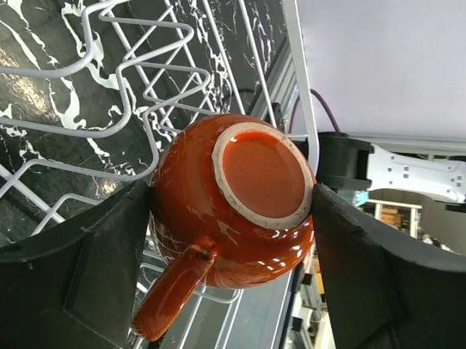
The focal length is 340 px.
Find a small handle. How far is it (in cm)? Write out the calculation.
Pixel: (163, 302)
Opposite edges: (159, 277), (188, 297)
Size in pixels = sqrt((188 - 159)^2 + (297 - 277)^2) = 35 px
True size: about 1.2 cm
Depth = focal length * true size / size in pixels = 340 * 1.2 / 35 = 11.7 cm
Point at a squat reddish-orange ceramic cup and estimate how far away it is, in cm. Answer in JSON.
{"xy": [230, 226], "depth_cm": 12.8}
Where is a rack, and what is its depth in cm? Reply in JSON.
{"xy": [156, 119], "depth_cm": 29.0}
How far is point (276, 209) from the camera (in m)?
0.14
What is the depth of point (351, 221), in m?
0.10
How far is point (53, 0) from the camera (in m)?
0.20
